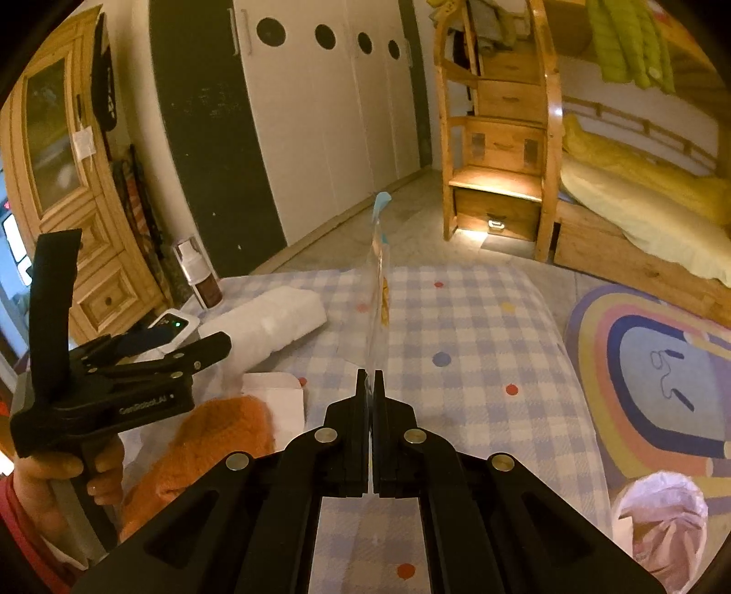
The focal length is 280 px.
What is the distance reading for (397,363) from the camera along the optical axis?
0.216 m

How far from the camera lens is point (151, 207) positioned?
0.961 meters

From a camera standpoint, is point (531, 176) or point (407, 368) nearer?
point (407, 368)

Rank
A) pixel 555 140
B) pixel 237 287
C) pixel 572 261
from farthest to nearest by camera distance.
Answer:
pixel 572 261 → pixel 555 140 → pixel 237 287

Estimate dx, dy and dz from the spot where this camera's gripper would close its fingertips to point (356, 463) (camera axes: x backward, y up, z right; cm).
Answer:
(5.8, -0.6, -0.5)

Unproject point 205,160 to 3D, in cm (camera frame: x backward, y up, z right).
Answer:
(-77.7, 53.9, -58.5)

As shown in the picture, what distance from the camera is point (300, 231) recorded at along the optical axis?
1.305m

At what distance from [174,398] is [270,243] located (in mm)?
1169

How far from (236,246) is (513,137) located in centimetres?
136.7

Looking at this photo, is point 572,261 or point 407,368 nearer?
point 407,368

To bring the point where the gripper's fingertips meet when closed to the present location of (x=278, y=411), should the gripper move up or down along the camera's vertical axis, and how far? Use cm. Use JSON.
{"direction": "down", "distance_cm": 3.7}

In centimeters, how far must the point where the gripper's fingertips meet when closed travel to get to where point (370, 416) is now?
3.5

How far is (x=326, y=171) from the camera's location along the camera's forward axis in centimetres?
131.3

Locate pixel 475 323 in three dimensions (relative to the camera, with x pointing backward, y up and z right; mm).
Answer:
(-237, -11, 94)

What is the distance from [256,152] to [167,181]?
0.380 m

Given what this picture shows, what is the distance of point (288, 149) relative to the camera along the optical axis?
1.069m

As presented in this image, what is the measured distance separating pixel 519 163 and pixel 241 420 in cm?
149.0

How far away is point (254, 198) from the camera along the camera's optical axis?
1022mm

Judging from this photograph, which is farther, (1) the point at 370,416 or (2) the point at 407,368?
(2) the point at 407,368

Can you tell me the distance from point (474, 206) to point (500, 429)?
125.4 cm

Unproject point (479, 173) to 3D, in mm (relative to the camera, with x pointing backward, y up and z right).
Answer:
(-1143, 646, 522)

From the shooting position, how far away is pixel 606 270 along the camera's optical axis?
2.762ft

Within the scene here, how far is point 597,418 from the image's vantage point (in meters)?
0.493

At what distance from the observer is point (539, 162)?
1.046 meters

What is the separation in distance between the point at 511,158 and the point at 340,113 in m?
0.921

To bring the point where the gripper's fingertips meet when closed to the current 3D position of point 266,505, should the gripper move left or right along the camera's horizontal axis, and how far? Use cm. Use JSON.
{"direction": "left", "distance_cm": 2.5}

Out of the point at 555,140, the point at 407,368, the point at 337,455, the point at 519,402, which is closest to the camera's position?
the point at 337,455
